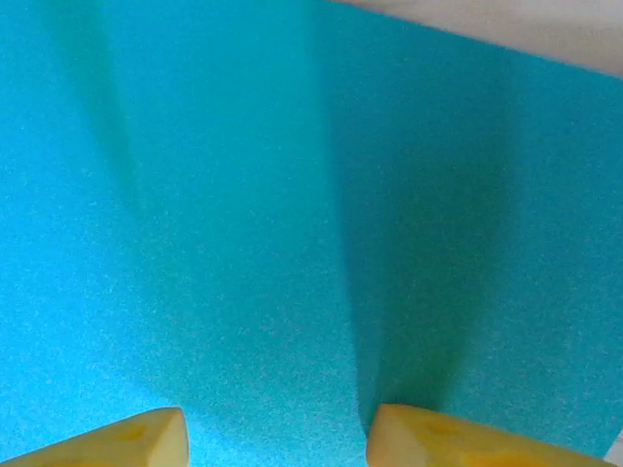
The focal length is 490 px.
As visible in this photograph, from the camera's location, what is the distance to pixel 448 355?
0.278 feet

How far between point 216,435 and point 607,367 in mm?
71

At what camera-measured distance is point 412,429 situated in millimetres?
79

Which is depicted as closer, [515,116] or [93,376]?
[515,116]

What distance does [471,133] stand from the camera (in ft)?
0.249

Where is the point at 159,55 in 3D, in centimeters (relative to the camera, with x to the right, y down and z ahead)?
(-2.5, -2.9, 7.8)

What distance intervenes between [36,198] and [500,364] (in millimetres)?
87

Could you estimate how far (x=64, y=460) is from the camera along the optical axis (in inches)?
2.67

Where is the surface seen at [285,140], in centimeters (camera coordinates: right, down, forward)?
(-0.4, -1.5, 7.8)

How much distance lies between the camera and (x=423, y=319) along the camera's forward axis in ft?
0.273

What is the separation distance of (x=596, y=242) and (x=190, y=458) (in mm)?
84

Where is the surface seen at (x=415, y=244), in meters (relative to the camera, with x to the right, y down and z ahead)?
(0.017, 0.002, 0.080)

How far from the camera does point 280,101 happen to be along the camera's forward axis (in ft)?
0.253

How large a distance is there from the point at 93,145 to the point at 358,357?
0.059 m

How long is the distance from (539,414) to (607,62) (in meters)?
0.057

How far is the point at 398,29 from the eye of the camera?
74mm

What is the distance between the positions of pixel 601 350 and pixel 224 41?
7.8 cm

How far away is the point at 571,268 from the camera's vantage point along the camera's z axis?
0.078 meters

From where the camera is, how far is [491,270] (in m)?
0.080
